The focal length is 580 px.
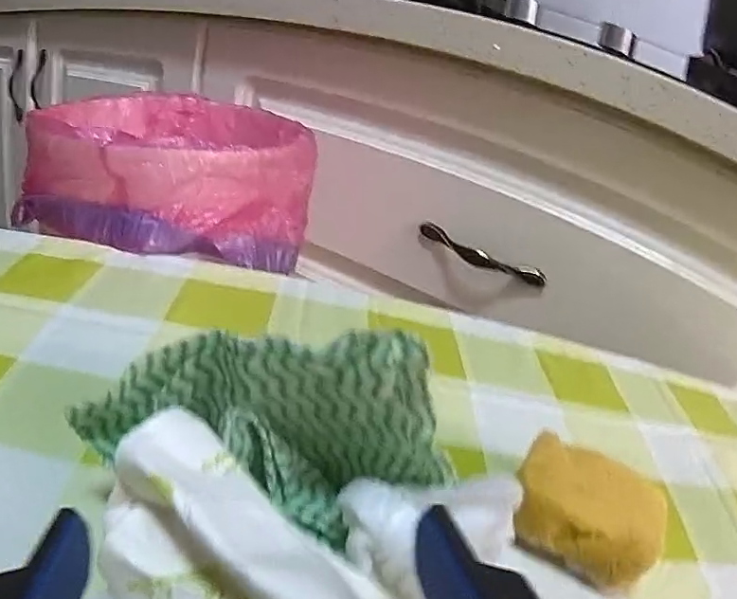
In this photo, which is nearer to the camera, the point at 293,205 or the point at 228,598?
the point at 228,598

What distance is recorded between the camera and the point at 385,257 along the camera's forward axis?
1.937 feet

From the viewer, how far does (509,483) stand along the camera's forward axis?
15.6 centimetres

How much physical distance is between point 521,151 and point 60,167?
0.370 m

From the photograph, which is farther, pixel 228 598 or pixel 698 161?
pixel 698 161

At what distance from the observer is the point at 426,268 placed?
1.872ft

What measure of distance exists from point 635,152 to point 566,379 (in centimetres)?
21.8

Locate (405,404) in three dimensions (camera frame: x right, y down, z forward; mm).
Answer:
(11, 28, 159)

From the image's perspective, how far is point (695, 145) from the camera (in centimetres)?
40.5

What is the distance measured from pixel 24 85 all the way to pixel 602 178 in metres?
0.856

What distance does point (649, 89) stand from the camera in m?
0.395

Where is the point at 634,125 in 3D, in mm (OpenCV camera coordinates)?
(221, -144, 430)

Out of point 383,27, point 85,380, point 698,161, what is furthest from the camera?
point 383,27

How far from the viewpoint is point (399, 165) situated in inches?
21.71

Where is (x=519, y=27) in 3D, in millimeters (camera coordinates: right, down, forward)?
(131, -221, 432)

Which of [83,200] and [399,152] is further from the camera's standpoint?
[399,152]

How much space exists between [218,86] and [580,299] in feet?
1.466

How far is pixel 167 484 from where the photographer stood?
0.391 feet

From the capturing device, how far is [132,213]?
36.3cm

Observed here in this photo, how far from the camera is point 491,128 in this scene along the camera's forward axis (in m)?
0.496

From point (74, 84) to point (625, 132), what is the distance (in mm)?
727

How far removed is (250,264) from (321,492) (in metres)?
0.267

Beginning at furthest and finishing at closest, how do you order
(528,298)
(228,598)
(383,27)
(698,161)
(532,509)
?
(528,298) > (383,27) > (698,161) > (532,509) > (228,598)
